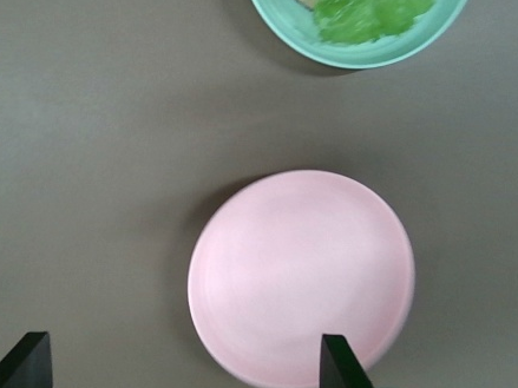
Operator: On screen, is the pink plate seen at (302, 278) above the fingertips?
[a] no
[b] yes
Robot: [b]
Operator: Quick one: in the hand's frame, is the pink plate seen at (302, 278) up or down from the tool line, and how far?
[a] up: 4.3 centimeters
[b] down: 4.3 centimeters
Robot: [b]
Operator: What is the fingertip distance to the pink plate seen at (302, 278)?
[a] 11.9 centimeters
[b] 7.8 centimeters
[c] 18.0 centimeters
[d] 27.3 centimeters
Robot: [d]
